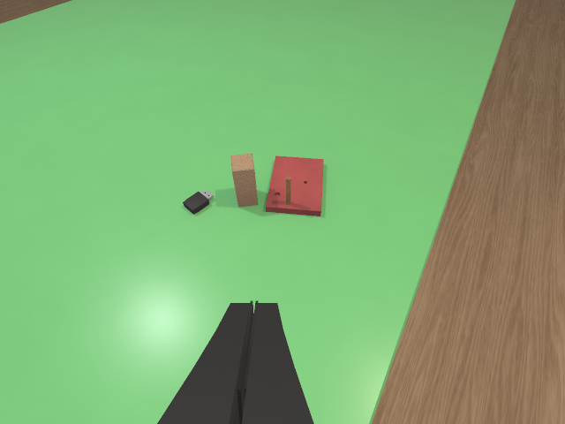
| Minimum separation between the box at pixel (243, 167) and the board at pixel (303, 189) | 0.010 m |
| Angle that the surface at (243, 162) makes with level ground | 0° |
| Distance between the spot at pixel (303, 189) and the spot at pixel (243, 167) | 0.082 m |
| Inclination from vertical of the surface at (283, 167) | 90° |
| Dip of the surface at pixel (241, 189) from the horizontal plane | 90° |
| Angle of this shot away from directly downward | 39° |
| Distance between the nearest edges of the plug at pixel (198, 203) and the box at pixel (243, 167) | 0.028 m |
